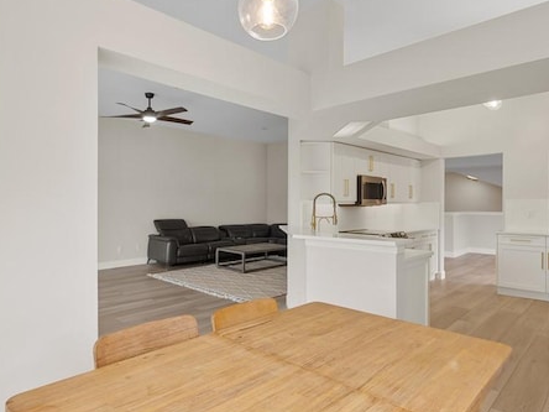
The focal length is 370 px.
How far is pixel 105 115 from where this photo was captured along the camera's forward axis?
648 cm

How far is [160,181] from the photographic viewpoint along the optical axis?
758 cm

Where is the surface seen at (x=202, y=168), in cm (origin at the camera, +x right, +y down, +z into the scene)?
(-170, -87, 839)

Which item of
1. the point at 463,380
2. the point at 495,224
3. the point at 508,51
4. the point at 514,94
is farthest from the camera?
the point at 495,224

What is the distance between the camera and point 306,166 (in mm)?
4603

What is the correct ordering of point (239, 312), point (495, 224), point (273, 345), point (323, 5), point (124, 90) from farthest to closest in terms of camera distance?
1. point (495, 224)
2. point (124, 90)
3. point (323, 5)
4. point (239, 312)
5. point (273, 345)

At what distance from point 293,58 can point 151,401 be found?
12.7 feet

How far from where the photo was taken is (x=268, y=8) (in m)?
1.51

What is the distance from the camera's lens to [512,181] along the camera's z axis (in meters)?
6.15

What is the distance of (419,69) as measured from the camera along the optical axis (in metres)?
2.99

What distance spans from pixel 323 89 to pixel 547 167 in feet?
13.5

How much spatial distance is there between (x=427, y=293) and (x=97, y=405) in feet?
10.6

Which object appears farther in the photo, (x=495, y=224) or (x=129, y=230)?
(x=495, y=224)

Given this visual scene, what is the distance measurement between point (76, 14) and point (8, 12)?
1.14 feet

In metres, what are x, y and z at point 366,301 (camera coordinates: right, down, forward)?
(0.78, 0.82, 3.33)

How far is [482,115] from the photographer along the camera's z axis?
21.6 ft

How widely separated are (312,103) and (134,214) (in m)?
4.78

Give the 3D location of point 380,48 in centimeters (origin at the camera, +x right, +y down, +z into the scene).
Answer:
(136, -207, 497)

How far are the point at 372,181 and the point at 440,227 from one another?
1895 mm

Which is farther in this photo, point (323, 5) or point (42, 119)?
point (323, 5)

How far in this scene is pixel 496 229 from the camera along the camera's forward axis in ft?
31.3

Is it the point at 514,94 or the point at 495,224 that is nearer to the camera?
the point at 514,94

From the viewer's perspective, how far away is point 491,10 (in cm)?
404
